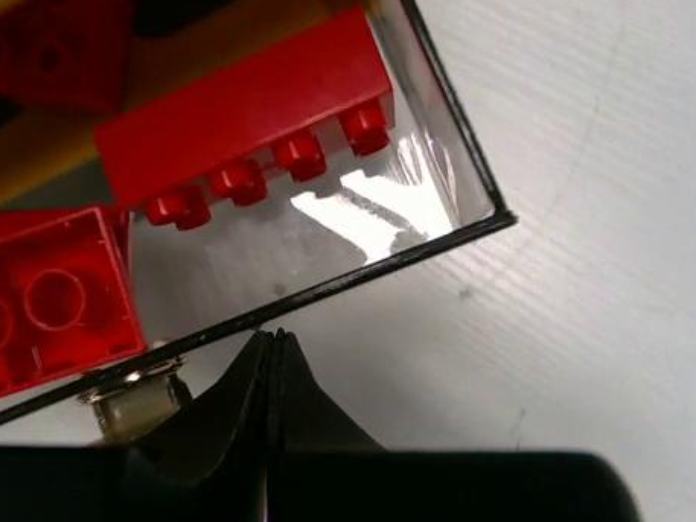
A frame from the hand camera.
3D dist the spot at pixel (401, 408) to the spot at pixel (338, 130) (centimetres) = 13.9
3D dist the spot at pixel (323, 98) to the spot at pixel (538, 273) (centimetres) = 14.1
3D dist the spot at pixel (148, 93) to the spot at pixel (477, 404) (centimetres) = 16.3
